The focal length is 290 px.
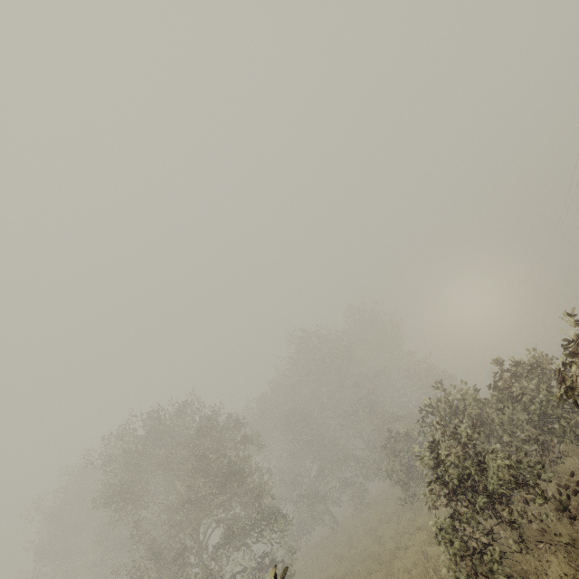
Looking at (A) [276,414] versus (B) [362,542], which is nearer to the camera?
(B) [362,542]

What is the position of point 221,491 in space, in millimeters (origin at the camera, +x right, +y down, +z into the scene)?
(-3578, 10591, 15164)

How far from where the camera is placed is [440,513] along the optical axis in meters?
11.9

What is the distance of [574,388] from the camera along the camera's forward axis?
4.73 metres

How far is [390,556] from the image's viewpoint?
34.0 ft

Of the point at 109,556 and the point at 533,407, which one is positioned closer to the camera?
the point at 533,407

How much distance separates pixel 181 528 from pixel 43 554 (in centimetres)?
1610

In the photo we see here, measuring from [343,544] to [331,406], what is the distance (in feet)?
36.6

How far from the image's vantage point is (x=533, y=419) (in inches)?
331

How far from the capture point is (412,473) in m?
15.9

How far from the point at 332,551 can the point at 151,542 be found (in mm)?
10584

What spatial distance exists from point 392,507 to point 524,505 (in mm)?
13180

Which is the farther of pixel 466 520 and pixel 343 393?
pixel 343 393

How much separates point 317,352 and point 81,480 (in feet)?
77.2

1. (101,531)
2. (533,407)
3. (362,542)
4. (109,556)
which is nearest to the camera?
(533,407)

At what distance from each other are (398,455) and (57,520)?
2800 cm

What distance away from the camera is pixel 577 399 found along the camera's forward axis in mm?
4695

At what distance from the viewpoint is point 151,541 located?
15258 millimetres

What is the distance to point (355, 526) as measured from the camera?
20609mm

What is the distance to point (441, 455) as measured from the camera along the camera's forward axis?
6.78 m

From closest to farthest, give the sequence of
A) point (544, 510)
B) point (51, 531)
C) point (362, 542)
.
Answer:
1. point (544, 510)
2. point (362, 542)
3. point (51, 531)
